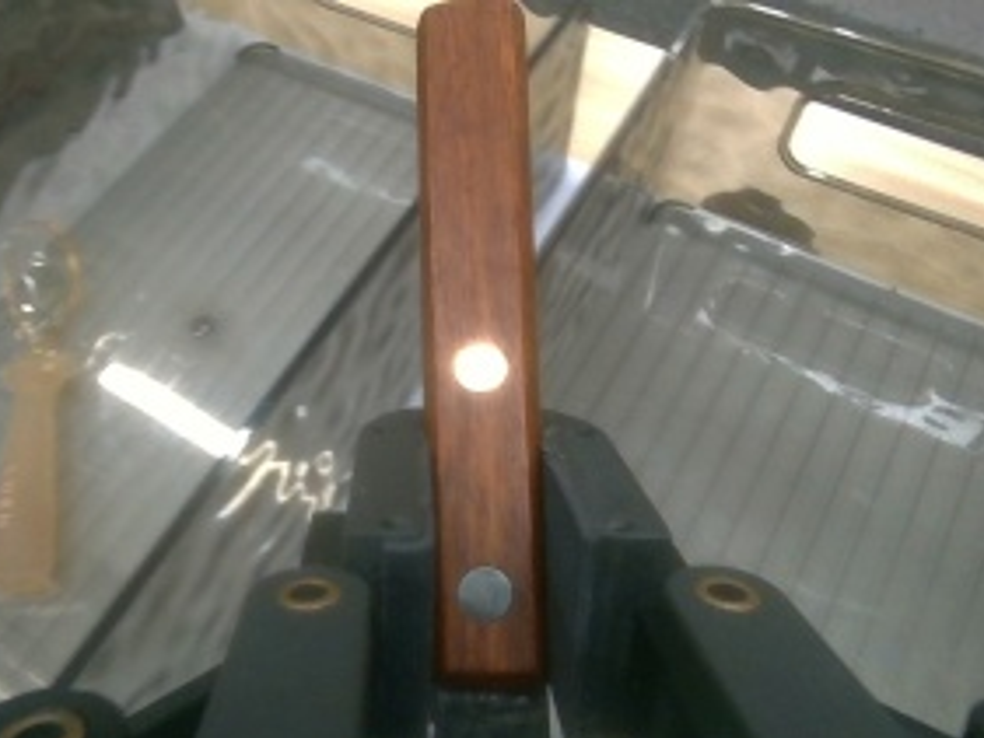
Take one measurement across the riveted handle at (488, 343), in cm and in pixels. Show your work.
Real span ≈ 1.3 cm
Endpoints: (426, 346), (534, 342)
Span in the image = √((534 − 426)² + (346 − 342)²) = 108 px
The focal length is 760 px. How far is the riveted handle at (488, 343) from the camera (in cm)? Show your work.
Distance = focal length × real span ÷ span in the image = 760 × 1.3 ÷ 108 = 9.1 cm
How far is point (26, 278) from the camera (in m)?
0.269
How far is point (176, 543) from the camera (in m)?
0.147
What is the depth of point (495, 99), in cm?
9.0
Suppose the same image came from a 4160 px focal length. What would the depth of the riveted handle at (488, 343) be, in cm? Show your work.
Distance = focal length × real span ÷ span in the image = 4160 × 1.3 ÷ 108 = 50.1 cm
